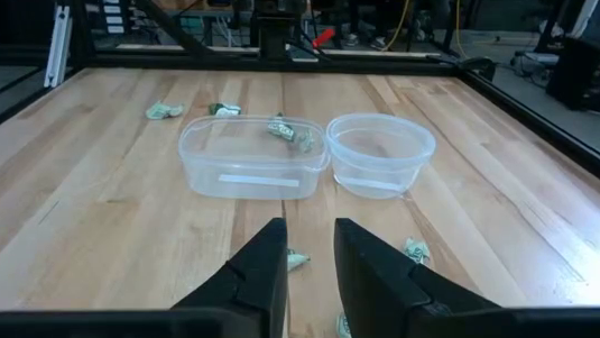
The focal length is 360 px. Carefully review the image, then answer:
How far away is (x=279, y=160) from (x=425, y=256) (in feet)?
0.56

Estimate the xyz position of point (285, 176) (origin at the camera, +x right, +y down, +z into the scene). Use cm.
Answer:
(-1.4, 0.8, 35.0)

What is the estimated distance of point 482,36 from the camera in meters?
4.14

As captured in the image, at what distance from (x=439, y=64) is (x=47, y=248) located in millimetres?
711

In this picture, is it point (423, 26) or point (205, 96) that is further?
point (423, 26)

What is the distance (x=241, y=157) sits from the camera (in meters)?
0.41

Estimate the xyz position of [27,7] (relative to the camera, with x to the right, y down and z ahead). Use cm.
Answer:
(-53.2, -31.5, 69.0)

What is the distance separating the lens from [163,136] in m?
0.45

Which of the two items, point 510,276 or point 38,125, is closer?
point 510,276

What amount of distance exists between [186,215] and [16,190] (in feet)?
0.57

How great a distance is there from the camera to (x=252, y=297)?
0.200ft

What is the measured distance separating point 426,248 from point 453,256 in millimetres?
24

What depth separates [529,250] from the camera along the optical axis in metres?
0.31

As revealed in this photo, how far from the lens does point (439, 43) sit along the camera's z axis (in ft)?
12.00

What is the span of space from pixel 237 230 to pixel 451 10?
379.9 centimetres

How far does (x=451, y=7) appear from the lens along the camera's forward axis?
3468 mm

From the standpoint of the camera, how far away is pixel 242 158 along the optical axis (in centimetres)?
38.9

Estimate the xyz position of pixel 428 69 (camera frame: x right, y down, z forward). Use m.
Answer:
(0.248, -0.193, 0.723)

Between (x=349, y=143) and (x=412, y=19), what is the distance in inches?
138.01

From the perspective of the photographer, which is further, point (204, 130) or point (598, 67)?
point (598, 67)

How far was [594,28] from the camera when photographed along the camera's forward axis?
117.13 inches

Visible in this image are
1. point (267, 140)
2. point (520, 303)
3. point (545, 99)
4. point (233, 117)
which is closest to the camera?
point (520, 303)

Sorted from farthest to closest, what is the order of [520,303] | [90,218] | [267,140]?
[267,140] > [90,218] > [520,303]
